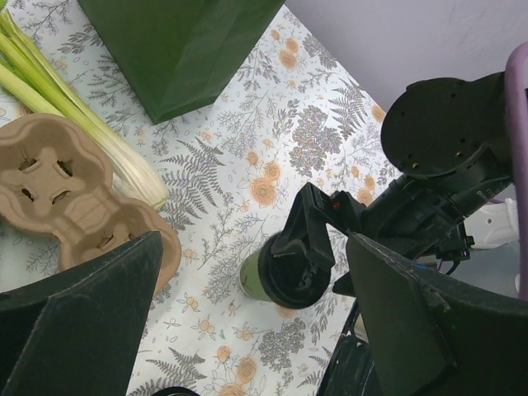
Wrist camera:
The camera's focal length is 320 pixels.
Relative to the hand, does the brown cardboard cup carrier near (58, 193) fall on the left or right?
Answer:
left
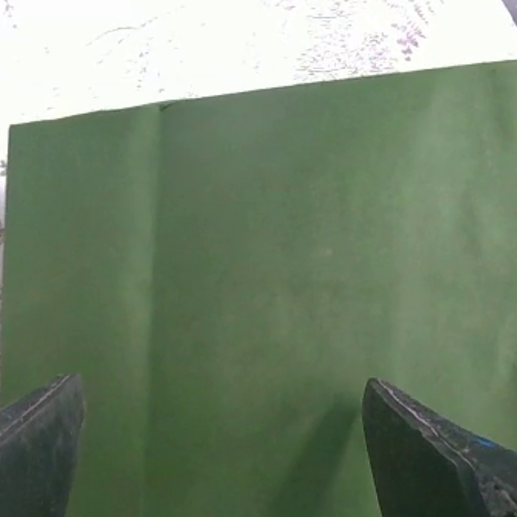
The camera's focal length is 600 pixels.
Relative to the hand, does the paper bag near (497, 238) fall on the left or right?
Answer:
right
